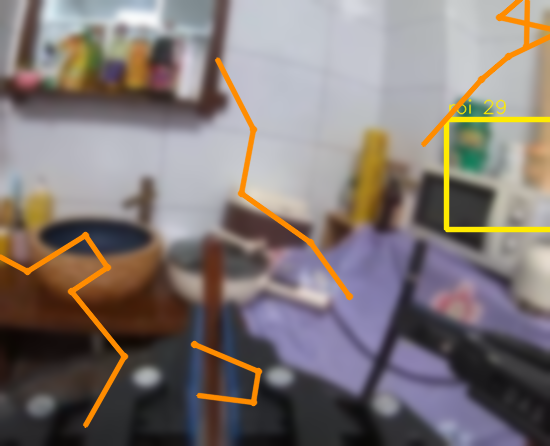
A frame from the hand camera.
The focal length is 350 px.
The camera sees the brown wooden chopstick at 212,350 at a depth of 11.5 cm.
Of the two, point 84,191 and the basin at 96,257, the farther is point 84,191.
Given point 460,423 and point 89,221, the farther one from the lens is point 89,221.
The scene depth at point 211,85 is 109.6 cm.
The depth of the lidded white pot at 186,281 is 84.0 cm.
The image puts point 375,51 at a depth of 136.0 cm.
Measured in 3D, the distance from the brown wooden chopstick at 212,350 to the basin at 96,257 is 71.8 cm.
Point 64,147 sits 97.5 cm from the camera.
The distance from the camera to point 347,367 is 81.7 cm.
